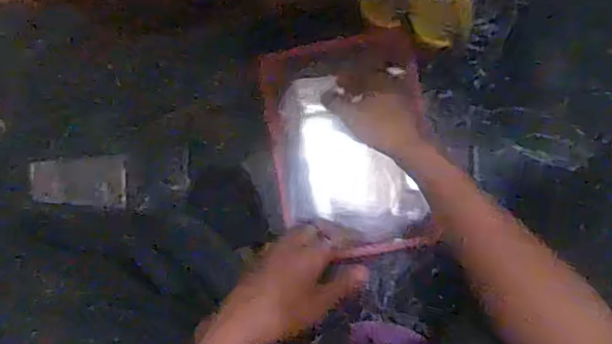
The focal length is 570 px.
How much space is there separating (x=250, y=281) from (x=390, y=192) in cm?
33.2

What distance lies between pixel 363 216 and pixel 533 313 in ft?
1.00

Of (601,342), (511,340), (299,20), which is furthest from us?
(299,20)

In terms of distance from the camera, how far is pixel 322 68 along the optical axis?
745 mm

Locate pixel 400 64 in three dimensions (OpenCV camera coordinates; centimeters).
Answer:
(12.3, -13.9, 74.1)

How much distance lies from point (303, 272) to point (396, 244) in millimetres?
306

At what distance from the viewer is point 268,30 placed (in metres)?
0.71

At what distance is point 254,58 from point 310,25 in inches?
3.22

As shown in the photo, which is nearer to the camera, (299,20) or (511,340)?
(511,340)

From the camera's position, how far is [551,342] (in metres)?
0.42

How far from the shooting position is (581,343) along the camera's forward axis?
0.41 metres

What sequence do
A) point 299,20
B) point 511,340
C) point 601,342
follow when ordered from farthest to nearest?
point 299,20
point 511,340
point 601,342

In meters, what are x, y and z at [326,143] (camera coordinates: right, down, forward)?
(0.026, -0.037, 0.733)

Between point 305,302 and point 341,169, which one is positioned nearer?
point 305,302

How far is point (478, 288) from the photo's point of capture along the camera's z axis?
0.48 meters

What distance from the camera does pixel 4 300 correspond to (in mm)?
956

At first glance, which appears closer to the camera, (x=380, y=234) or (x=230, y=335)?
(x=230, y=335)

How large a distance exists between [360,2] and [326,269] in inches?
15.75

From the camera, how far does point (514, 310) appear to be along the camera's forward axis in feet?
1.49

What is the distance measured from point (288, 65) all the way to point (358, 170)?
0.16m

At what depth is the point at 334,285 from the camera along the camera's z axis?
0.46 m

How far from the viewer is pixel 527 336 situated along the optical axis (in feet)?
1.44

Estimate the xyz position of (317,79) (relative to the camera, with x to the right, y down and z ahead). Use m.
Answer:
(0.015, -0.118, 0.729)
